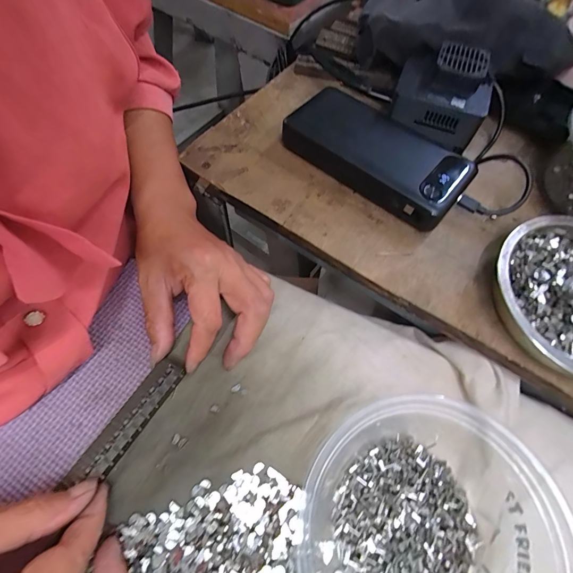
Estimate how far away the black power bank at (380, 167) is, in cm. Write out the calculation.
Edge pixels: (299, 107), (456, 202)
True size ≈ 15.8 cm
Apparent size = sqrt((456 - 299)^2 + (202 - 107)^2) = 184 px
Focal length ≈ 340 px
Depth = focal length * true size / apparent size = 340 * 15.8 / 184 = 29.2 cm
